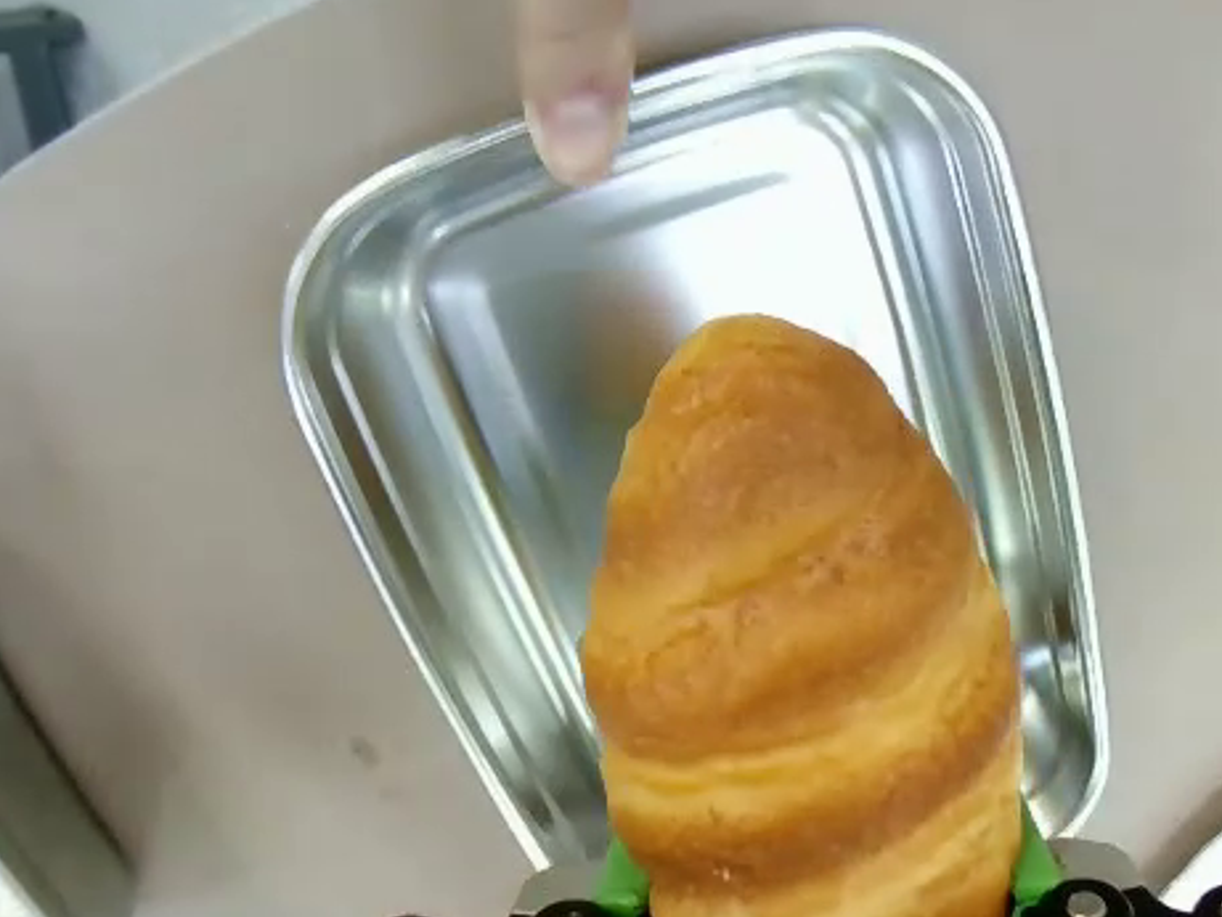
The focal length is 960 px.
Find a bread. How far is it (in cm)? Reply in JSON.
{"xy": [804, 661], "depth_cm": 9.8}
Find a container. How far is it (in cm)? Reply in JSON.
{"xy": [968, 234], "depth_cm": 16.6}
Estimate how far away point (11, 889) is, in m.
0.179
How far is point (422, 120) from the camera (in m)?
0.180
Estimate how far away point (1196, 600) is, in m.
0.262
